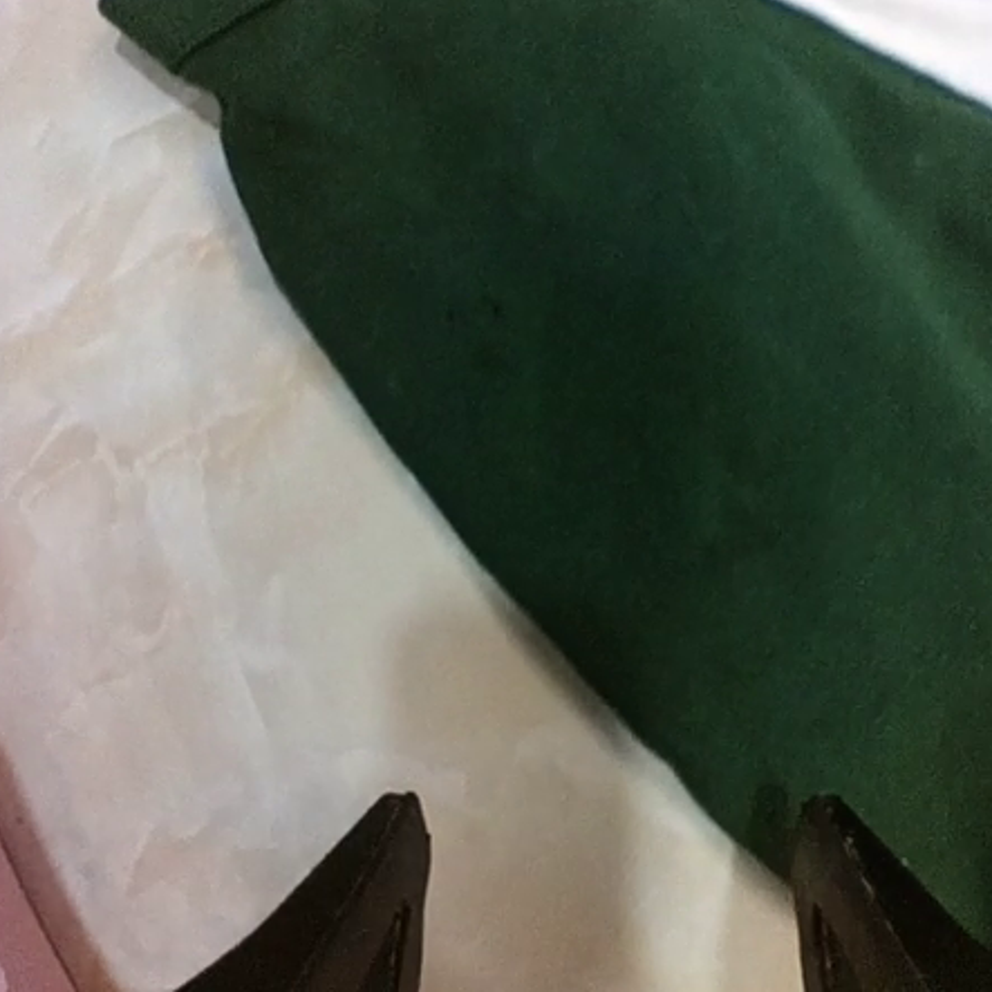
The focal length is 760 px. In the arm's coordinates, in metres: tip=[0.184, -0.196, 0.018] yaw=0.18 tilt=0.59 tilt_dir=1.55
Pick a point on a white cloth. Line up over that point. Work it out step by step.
White cloth: pixel (218, 634)
Spot straight below the gripper: (595, 798)
Offset right in the image ≈ -0.060 m
Offset up in the image ≈ 0.024 m
Image right, in the arm's axes = (cos(yaw), sin(yaw)) = (cos(0.18), sin(0.18)) = (0.984, 0.179)
Image up, in the arm's axes = (-sin(yaw), cos(yaw)) = (-0.179, 0.984)
Move = offset right × image right + offset up × image up = -0.060 × (0.984, 0.179) + 0.024 × (-0.179, 0.984) = (-0.063, 0.013) m
New position = tip + move = (0.184, -0.196) + (-0.063, 0.013) = (0.121, -0.183) m
Distance to move = √((-0.063)² + 0.013²) = 0.064 m
Lined up already (within 0.02 m)? 0.064 ≥ 0.02, so no
